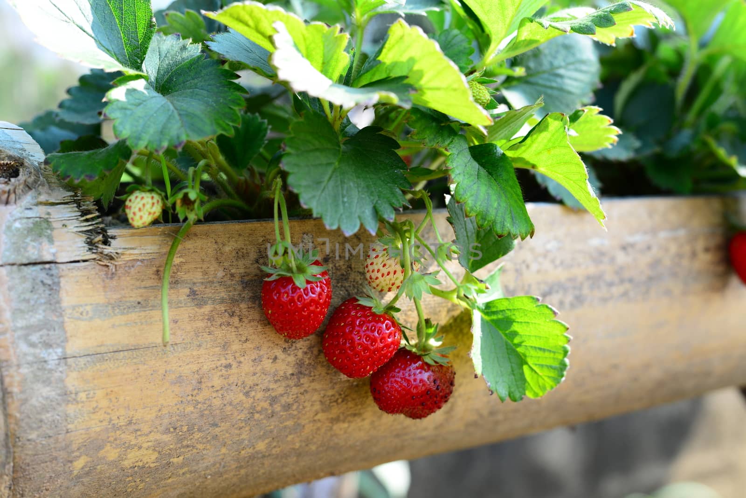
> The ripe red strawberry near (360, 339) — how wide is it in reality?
About 3.0 cm
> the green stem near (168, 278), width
About 0.2 cm
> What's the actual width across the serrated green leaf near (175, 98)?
About 4.5 cm
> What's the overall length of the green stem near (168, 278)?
About 4.4 cm
